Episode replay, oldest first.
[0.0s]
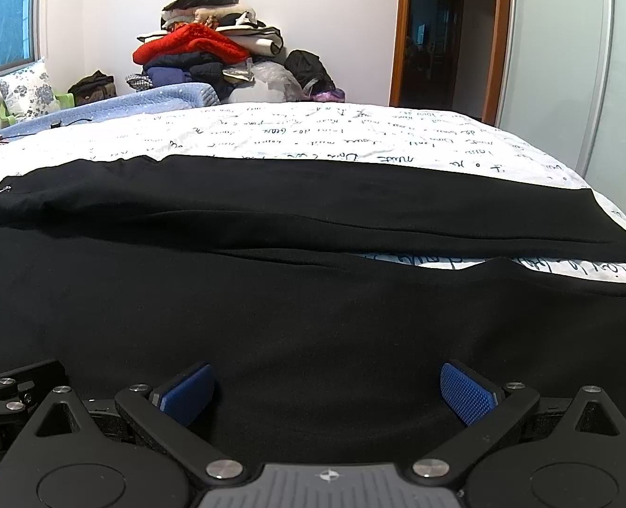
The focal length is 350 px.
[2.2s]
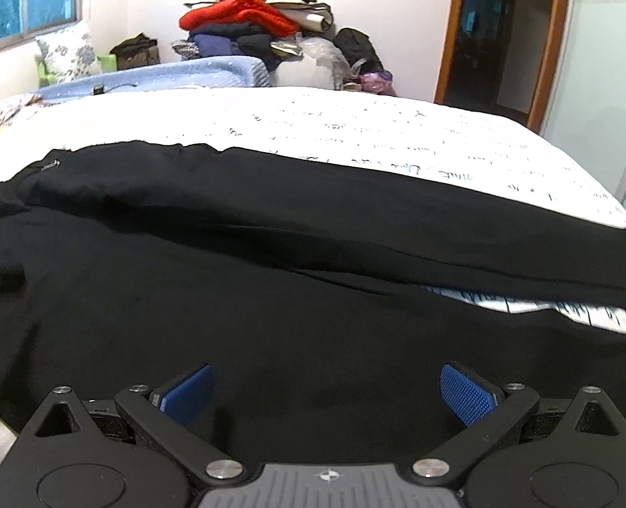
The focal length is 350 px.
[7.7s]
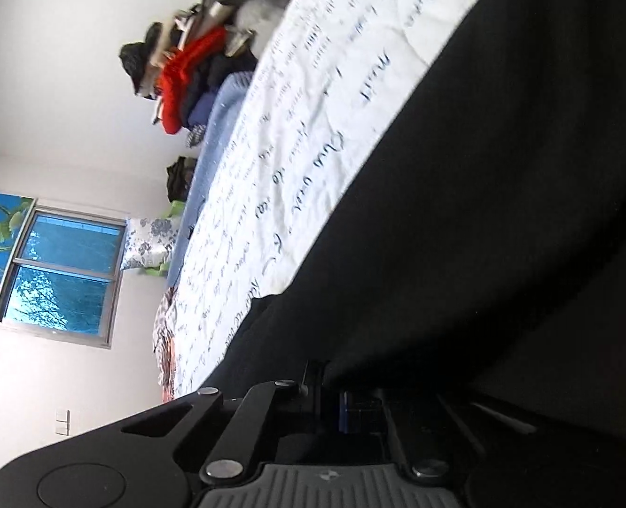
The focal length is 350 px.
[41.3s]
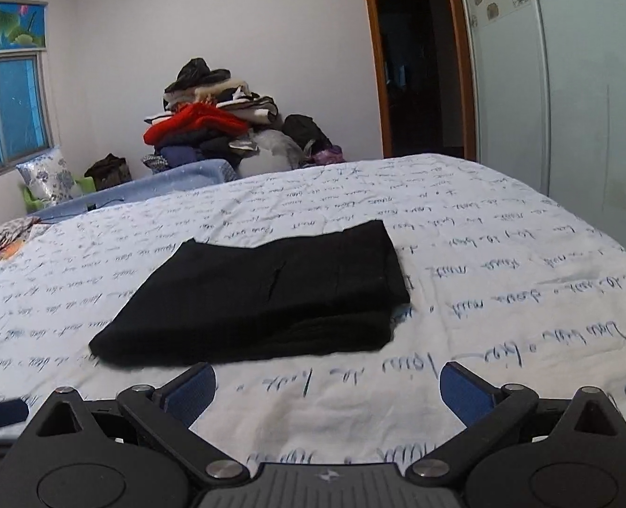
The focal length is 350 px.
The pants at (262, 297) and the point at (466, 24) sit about 172.8 cm from each other.
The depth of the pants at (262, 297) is 31.2 cm.
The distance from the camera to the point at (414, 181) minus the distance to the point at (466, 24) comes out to -70.1 cm.
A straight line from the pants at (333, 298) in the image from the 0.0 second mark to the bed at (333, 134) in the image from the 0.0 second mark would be 34.8 cm long.
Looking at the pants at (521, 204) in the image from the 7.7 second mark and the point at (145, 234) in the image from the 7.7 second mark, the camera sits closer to the pants at (521, 204) in the image from the 7.7 second mark.
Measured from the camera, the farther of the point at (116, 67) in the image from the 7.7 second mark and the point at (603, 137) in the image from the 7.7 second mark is the point at (116, 67) in the image from the 7.7 second mark.
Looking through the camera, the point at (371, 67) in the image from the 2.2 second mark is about 210.1 cm away.
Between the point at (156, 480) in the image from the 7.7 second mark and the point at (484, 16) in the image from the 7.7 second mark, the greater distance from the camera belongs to the point at (484, 16) in the image from the 7.7 second mark.
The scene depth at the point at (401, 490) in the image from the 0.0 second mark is 4.7 cm.
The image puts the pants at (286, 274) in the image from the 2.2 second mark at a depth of 22.2 cm.
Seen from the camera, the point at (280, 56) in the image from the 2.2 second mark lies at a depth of 186.1 cm.
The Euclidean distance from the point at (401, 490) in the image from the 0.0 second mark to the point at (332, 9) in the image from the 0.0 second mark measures 272.0 cm.
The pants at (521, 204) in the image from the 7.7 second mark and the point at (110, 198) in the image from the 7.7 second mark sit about 340.7 cm from each other.
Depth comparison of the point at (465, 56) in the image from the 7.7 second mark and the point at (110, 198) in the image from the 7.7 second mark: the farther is the point at (110, 198) in the image from the 7.7 second mark.
